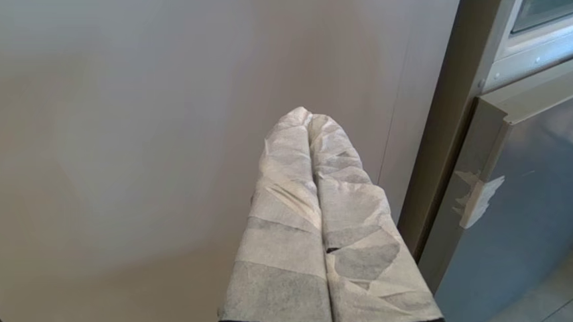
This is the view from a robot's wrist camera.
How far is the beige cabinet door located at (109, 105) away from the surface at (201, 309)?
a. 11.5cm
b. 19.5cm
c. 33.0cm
c. 33.0cm
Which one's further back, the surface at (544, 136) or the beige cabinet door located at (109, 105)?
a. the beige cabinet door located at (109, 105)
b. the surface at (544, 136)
b. the surface at (544, 136)
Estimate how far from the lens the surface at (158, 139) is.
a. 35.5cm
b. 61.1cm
a. 35.5cm
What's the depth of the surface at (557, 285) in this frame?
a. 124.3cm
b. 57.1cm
a. 124.3cm
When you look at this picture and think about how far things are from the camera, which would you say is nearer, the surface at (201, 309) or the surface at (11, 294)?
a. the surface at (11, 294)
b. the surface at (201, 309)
a. the surface at (11, 294)
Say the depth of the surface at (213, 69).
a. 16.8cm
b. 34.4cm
b. 34.4cm
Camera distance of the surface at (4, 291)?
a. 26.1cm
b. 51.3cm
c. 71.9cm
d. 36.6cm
d. 36.6cm
